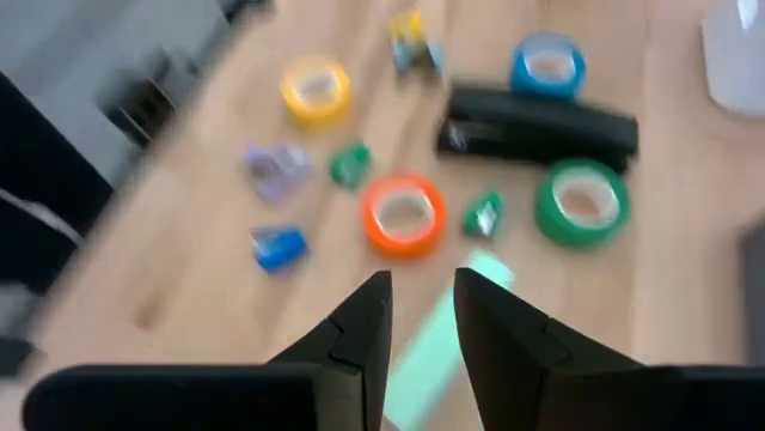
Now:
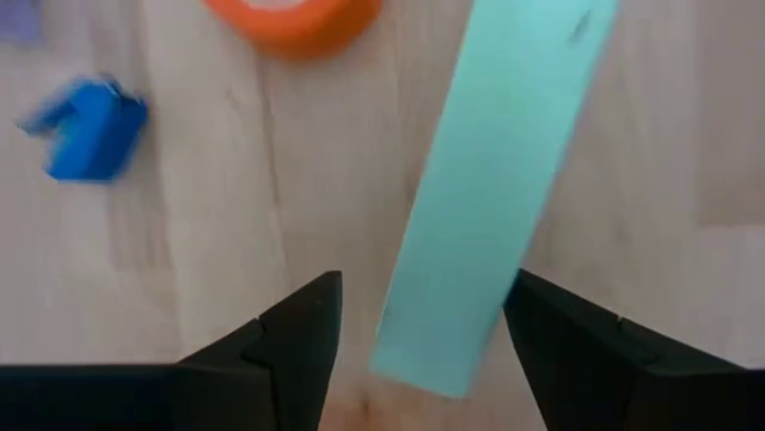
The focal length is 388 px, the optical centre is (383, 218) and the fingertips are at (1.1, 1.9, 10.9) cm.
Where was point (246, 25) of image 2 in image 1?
[373, 238]
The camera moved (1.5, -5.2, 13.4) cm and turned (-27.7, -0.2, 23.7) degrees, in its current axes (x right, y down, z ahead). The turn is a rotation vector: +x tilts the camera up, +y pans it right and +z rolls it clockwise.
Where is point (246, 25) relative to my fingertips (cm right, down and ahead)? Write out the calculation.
Same point in image 1: (373, 238)
Lens distortion: small
With the camera's turn undone = (373, 238) rotated by (27.7, 0.2, -23.7) degrees = (342, 48)
Parallax in x = 342 - 246 = 96 px
Pixels from centre = 342 - 383 = -41 px
Depth = (focal length * move right - pixels from centre * move ahead) / parallax = (388 * 1.5 - (-41) * 13.4) / 96 = (582 - (-549.4)) / 96 = 1131.4 / 96 = 11.8 cm
Right of the camera = (x - centre x) * depth / focal length = (246 - 383) * 11.8 / 388 = -4.2 cm
Down from the camera = (y - centre y) * depth / focal length = (25 - 218) * 11.8 / 388 = -5.9 cm
Offset = (right, down, depth) - fingertips = (-4.2, -5.9, 11.8) - (1.1, 1.9, 10.9) = (-5.3, -7.8, 0.9) cm
Between the fingers? no
